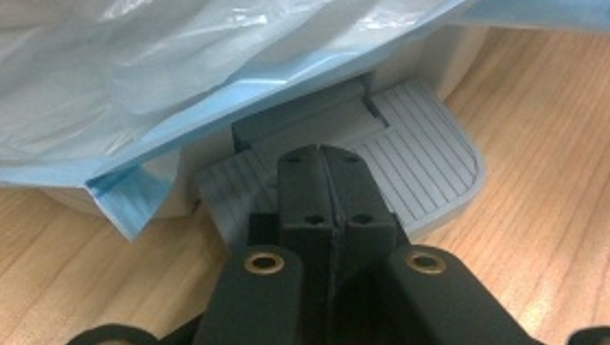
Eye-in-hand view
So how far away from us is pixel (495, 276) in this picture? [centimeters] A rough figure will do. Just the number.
13

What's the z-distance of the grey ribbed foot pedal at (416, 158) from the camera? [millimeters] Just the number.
122

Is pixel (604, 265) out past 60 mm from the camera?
Yes

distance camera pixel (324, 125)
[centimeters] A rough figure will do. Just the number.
13

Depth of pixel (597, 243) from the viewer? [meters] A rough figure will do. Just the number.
0.14

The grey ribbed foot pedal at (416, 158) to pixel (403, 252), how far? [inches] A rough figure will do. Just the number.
2

